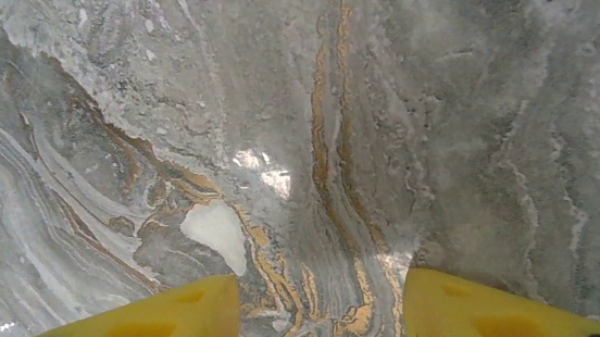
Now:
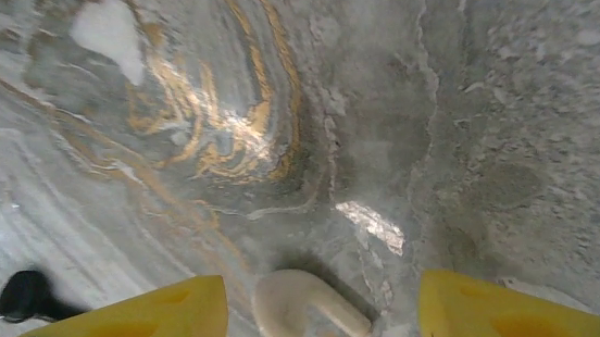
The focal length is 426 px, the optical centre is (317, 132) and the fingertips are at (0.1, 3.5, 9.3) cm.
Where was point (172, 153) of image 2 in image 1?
out of view
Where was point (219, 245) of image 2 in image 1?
out of view
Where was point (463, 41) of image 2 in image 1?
[576, 277]
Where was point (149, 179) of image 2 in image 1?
out of view
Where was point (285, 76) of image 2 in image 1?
[388, 286]
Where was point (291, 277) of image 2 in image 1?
out of view
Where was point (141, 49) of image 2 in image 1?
[246, 247]
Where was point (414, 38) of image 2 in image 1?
[523, 268]
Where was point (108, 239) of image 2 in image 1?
out of view
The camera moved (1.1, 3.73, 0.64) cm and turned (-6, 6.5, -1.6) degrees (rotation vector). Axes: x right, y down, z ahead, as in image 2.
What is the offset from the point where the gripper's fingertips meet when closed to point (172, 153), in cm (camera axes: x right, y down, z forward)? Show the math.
Same point in image 1: out of view, so can't triangulate
Estimated depth ≈ 11.1 cm
Right of the camera = (x - centre x) * depth / focal length = (172 - 317) * 11.1 / 426 = -3.8 cm
Down from the camera = (y - centre y) * depth / focal length = (153 - 132) * 11.1 / 426 = 0.5 cm
Offset = (right, down, depth) - fingertips = (-3.8, 0.5, 11.1) - (0.1, 3.5, 9.3) = (-3.9, -3.0, 1.8) cm
Between the fingers? no
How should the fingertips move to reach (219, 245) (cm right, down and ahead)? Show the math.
Same point in image 1: out of view, so can't triangulate
Estimated depth ≈ 11.8 cm
Right of the camera = (x - centre x) * depth / focal length = (219 - 317) * 11.8 / 426 = -2.7 cm
Down from the camera = (y - centre y) * depth / focal length = (245 - 132) * 11.8 / 426 = 3.1 cm
Offset = (right, down, depth) - fingertips = (-2.7, 3.1, 11.8) - (0.1, 3.5, 9.3) = (-2.8, -0.4, 2.5) cm
Between the fingers? no
